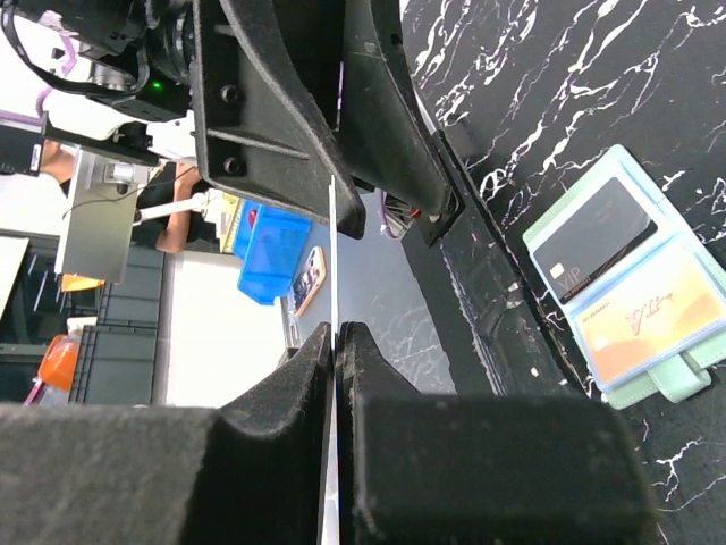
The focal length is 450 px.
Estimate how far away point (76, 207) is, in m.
0.889
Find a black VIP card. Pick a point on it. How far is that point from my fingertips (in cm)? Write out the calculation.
Where the fingertips would meet: at (339, 327), depth ≈ 14.9 cm
Black VIP card: at (610, 224), depth ≈ 30.9 cm
Forward = object depth − fingertip depth = 30.9 − 14.9 = 16.0 cm
Right of the fingertips ≈ 18.0 cm
Down from the fingertips ≈ -5.3 cm
Straight-line distance = √(forward² + right² + down²) = √(16.0² + 18.0² + (-5.3)²) = 24.7 cm
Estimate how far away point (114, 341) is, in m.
2.209
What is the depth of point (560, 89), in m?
0.376
